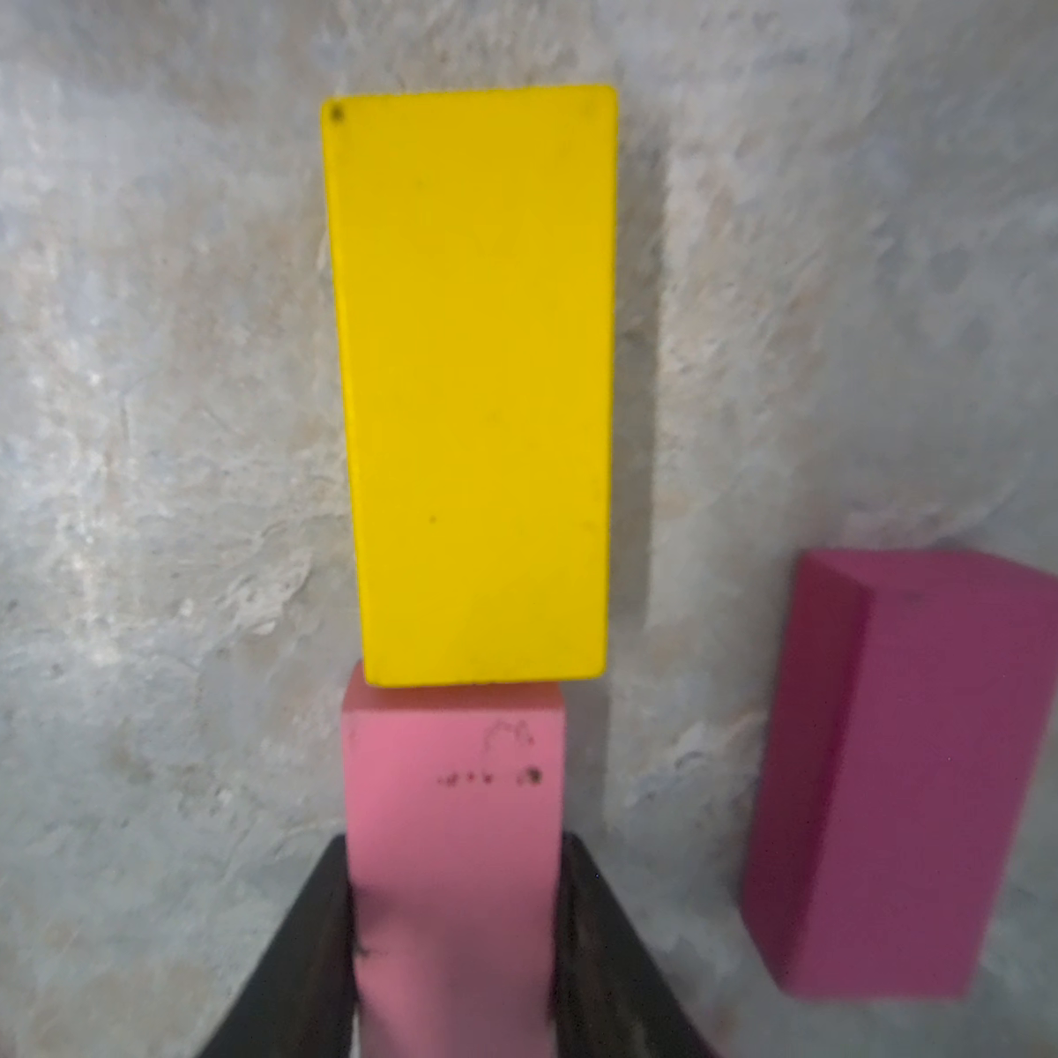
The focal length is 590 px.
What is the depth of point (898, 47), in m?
0.07
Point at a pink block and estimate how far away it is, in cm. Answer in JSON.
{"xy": [451, 755], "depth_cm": 7.5}
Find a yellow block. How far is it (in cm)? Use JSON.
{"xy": [504, 387], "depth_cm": 6.6}
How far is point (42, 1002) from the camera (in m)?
0.10
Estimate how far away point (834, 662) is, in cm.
7.9
